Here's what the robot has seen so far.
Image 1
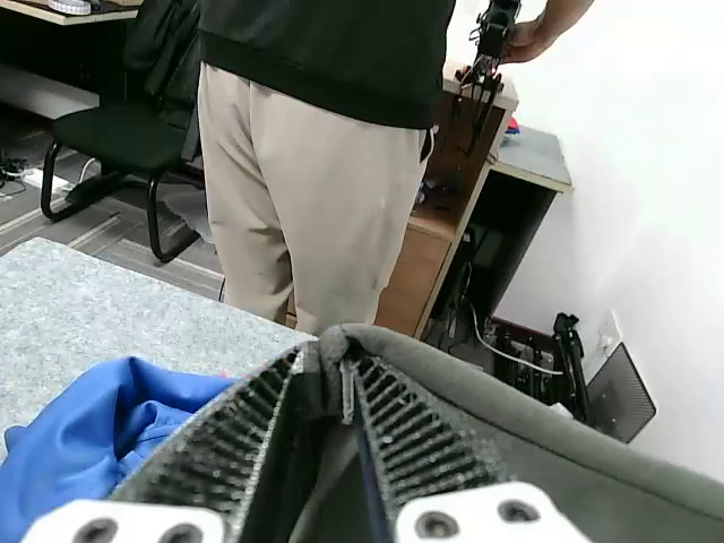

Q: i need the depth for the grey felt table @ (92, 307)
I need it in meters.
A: 0.625
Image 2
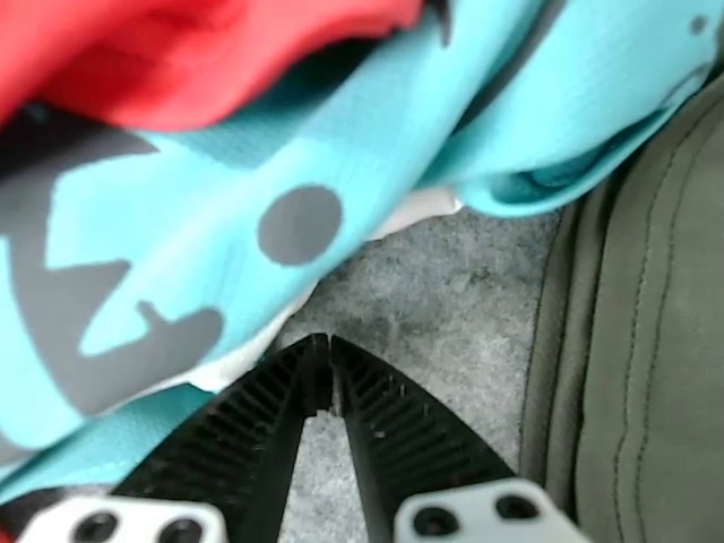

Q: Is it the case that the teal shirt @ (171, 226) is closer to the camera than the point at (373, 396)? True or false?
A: true
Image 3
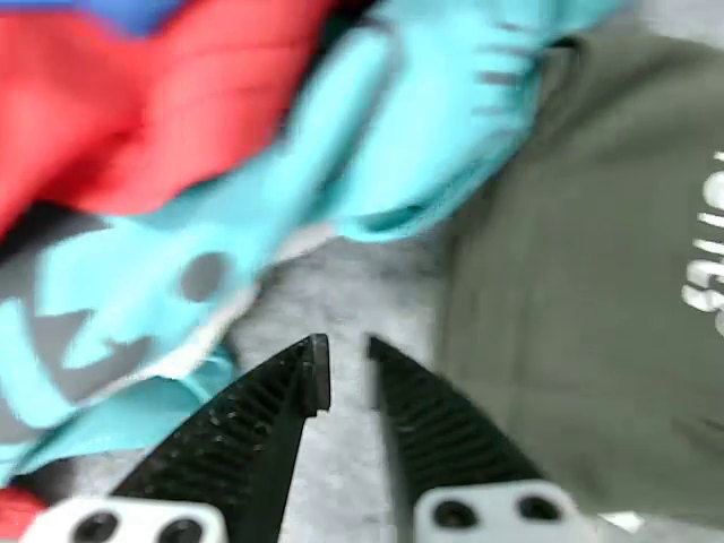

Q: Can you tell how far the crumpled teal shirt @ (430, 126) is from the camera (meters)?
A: 0.101
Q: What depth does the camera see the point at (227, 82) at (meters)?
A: 0.087
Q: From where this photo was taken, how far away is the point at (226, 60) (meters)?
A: 0.086
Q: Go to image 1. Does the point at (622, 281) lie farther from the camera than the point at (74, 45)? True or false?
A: false
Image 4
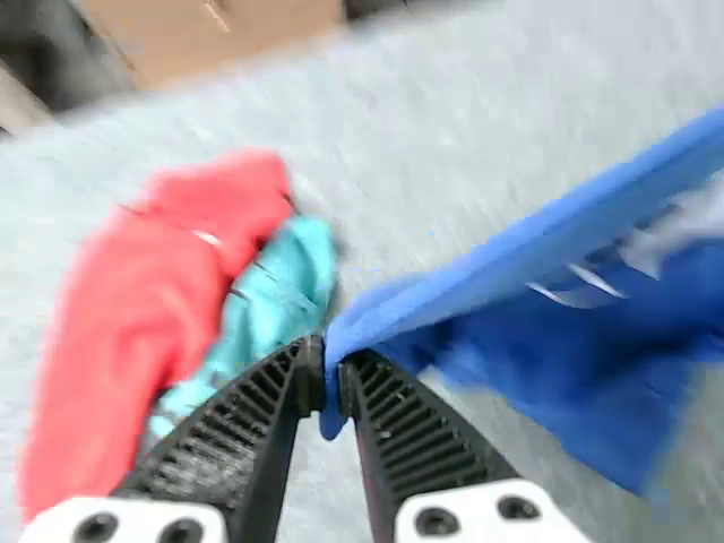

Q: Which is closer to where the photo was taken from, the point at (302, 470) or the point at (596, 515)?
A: point at (596, 515)
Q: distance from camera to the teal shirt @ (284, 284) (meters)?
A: 0.353
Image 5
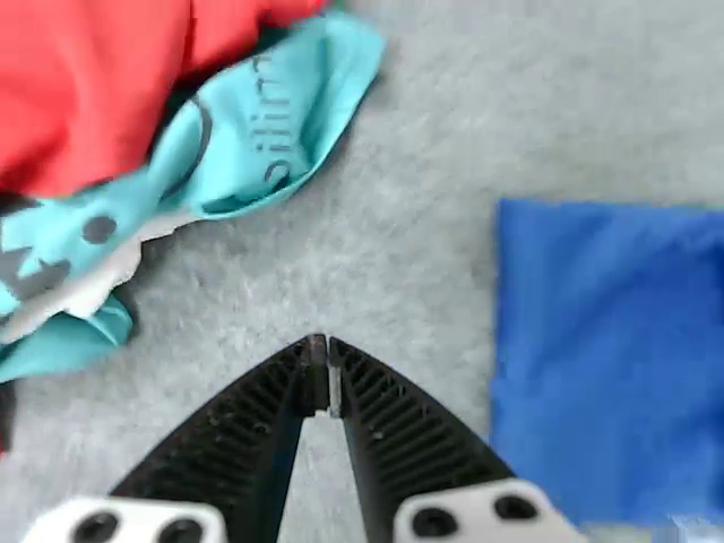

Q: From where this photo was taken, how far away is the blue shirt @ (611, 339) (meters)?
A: 0.236
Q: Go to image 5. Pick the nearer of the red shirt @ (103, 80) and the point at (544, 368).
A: red shirt @ (103, 80)
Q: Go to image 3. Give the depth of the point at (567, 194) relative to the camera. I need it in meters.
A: 0.157
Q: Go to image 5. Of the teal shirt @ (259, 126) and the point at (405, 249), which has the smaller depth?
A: teal shirt @ (259, 126)
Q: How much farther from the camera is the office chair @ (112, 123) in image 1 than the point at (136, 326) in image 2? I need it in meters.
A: 1.761
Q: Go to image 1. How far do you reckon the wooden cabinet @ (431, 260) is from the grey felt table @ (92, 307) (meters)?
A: 0.886
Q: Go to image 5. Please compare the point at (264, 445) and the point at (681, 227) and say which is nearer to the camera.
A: point at (264, 445)
